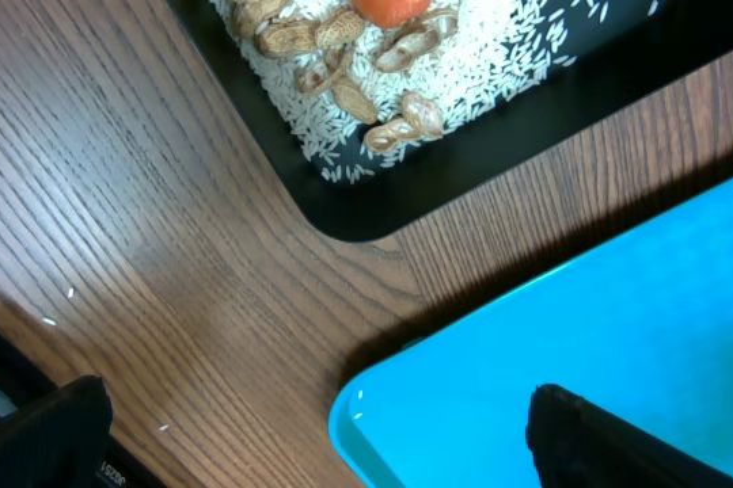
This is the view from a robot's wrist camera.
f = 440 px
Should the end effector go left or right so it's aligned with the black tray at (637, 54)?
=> right
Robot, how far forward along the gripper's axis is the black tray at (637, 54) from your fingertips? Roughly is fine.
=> 116 millimeters
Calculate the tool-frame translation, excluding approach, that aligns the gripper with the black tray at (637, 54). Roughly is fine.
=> right 124 millimeters, then up 64 millimeters
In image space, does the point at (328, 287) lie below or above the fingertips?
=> above
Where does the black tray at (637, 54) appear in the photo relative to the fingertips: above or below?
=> above
